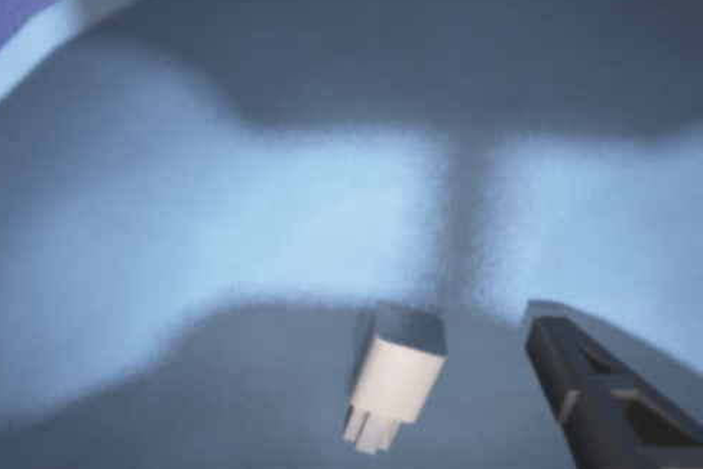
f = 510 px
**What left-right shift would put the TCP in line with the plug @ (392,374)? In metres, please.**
0.025 metres right

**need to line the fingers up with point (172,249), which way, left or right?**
Left

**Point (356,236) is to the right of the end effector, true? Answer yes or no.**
Yes

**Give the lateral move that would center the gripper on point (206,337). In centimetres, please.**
1.9 centimetres left

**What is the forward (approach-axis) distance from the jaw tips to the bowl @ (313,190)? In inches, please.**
Around 0.6 inches

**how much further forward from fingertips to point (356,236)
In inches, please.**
Around 0.6 inches

